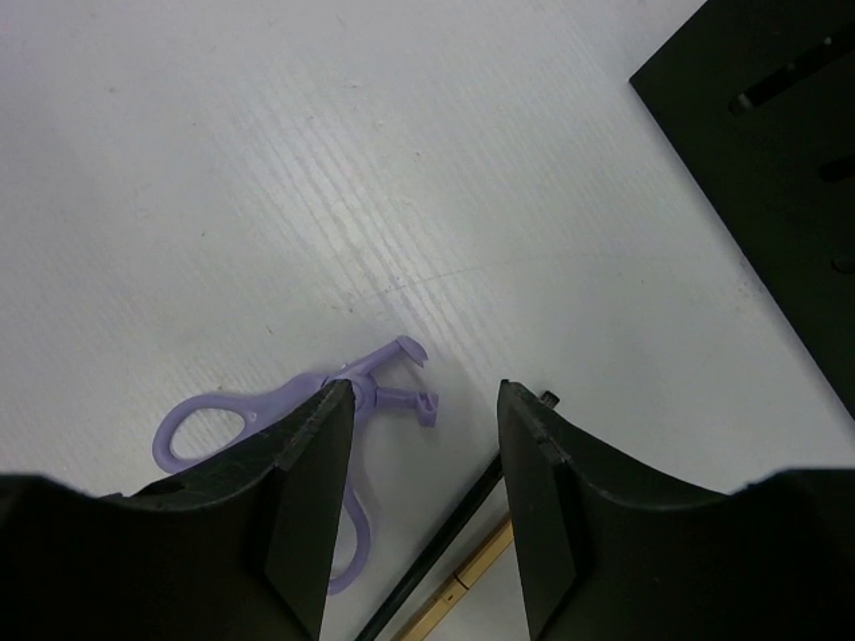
the black pencil at (454, 528) L/R of the jaws ... right
the black organizer at (762, 160) distance (gripper tips) ... 13.4 centimeters
the lilac scissors at (380, 359) forward offset from the jaw tips along the gripper's pointing direction ... 3.0 centimeters
the lilac scissors at (380, 359) lateral offset from jaws ... left 1.6 centimeters
